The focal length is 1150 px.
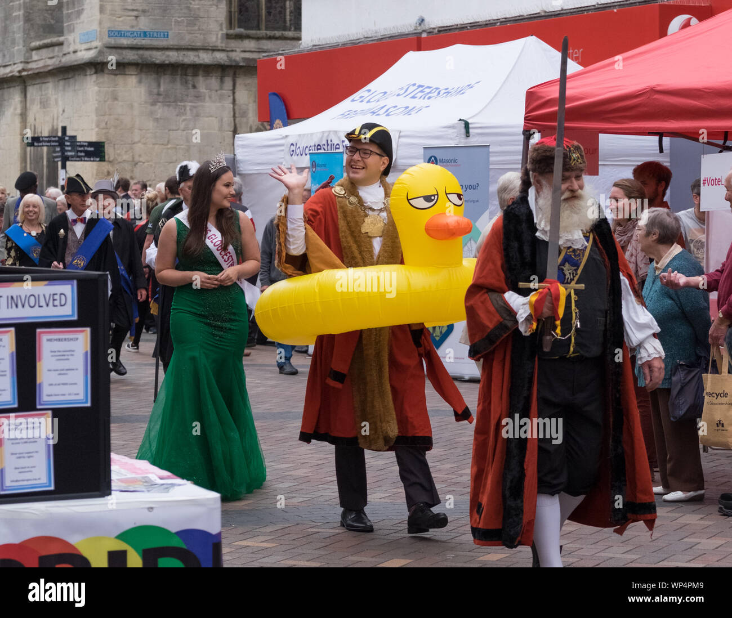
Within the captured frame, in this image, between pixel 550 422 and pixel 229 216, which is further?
pixel 229 216

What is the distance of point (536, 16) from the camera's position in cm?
1396

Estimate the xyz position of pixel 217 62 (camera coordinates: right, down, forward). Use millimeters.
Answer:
(-3670, -6094, 28469)

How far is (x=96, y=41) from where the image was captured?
28188mm

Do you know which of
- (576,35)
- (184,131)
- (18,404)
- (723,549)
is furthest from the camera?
(184,131)

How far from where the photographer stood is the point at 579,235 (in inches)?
179

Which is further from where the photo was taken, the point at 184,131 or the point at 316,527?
the point at 184,131

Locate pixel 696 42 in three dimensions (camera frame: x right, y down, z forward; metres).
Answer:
(2.14, -1.73, 7.45)

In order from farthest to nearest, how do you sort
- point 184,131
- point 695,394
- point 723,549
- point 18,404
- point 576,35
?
1. point 184,131
2. point 576,35
3. point 695,394
4. point 723,549
5. point 18,404

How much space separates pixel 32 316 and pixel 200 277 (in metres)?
3.51

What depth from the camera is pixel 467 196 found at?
11.3m

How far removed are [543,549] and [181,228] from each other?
3091 mm

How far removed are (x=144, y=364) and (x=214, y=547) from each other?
10703mm

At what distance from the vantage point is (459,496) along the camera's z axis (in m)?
6.75

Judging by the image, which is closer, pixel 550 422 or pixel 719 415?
pixel 550 422

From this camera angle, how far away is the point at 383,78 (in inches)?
526

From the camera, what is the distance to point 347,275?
17.5 ft

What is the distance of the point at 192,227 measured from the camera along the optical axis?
660 centimetres

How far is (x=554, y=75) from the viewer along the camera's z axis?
1175 centimetres

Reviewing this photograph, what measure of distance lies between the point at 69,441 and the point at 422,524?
289 centimetres

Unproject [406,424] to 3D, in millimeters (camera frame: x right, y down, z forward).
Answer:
(200, 575, 5723)

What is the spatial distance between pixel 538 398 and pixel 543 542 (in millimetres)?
572
